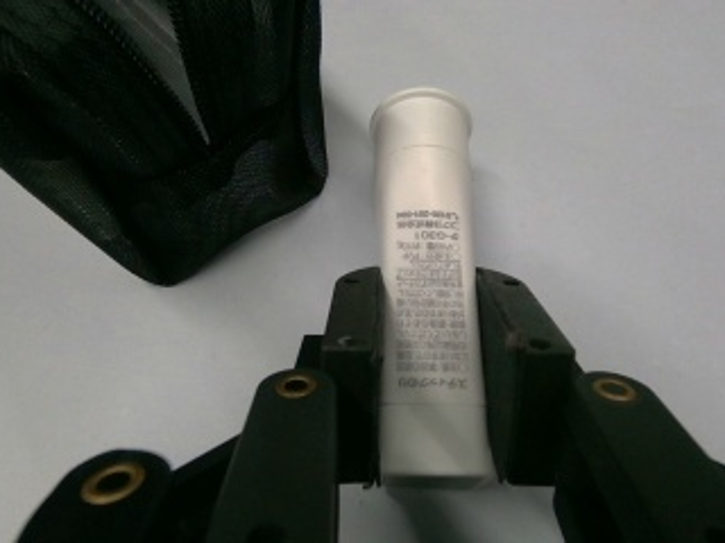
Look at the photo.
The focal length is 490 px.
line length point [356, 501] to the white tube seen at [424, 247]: 0.05m
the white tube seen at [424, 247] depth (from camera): 0.09m
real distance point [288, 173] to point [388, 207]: 0.04m
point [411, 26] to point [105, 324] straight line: 0.14m
